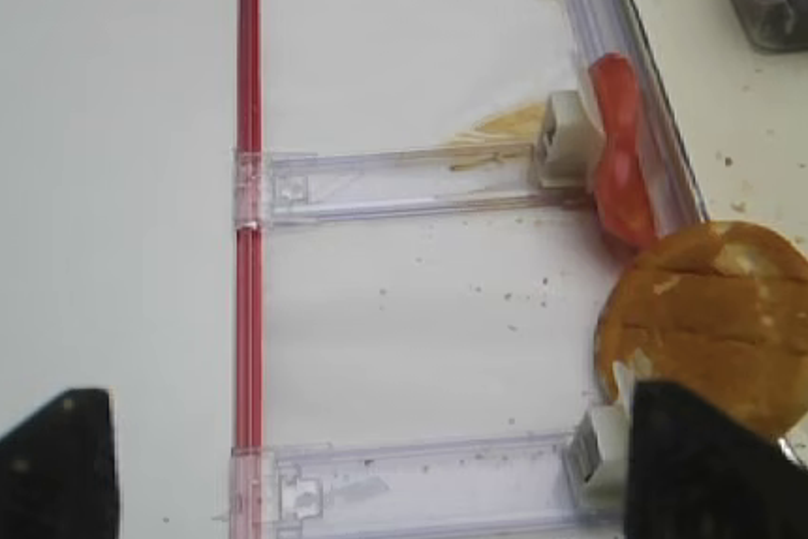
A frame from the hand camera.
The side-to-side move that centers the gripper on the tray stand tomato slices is 10 cm right.
